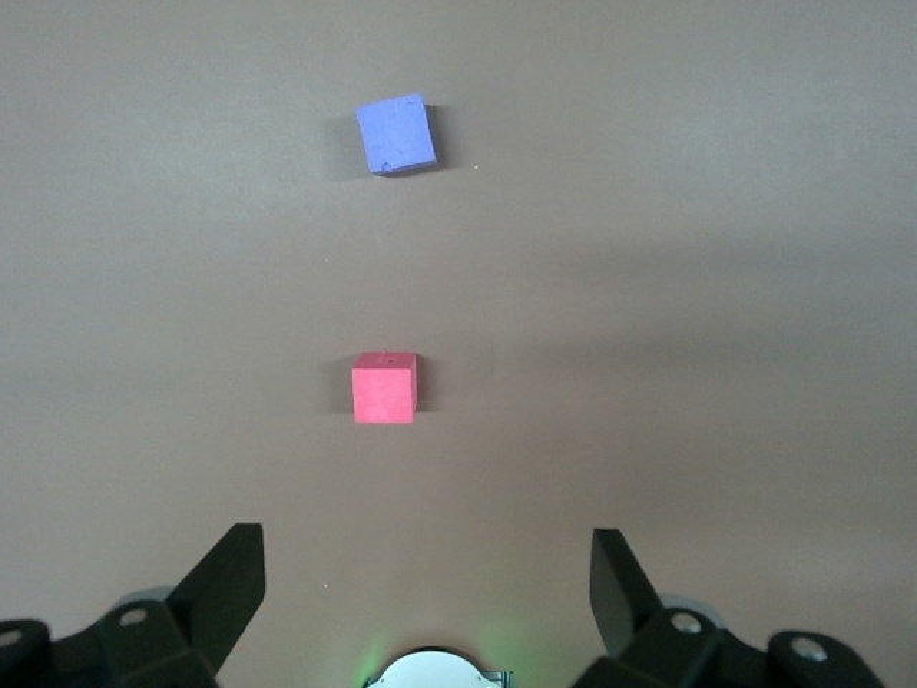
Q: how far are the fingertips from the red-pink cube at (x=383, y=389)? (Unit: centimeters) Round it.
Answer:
The red-pink cube at (x=383, y=389) is 41 centimeters away.
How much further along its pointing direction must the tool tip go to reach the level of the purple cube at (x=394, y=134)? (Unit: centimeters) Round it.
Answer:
About 36 centimeters, forward only.
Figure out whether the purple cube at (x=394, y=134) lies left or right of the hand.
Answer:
I'm going with left.
